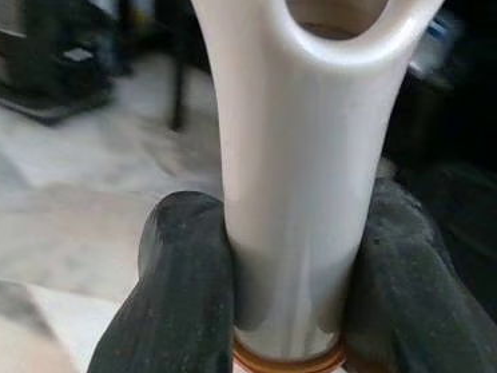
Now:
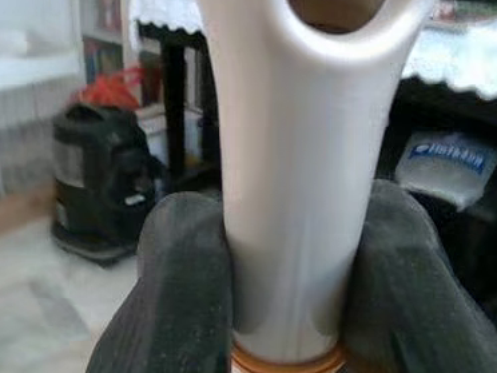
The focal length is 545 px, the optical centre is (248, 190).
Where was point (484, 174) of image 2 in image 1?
[446, 43]
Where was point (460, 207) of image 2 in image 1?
[417, 74]
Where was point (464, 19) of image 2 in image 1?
out of view
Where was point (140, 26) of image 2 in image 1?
out of view
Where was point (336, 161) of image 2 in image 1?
moved
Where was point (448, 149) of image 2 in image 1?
hidden
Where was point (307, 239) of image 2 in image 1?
moved
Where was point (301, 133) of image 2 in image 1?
moved
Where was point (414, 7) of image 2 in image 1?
on the gripper
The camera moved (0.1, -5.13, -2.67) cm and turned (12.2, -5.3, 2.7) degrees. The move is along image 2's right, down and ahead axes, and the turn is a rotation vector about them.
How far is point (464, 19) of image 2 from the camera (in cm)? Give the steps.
In image 1: out of view, so can't triangulate
Depth ≈ 107.8 cm
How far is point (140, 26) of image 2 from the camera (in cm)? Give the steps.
In image 1: out of view, so can't triangulate
Depth ≈ 149.3 cm
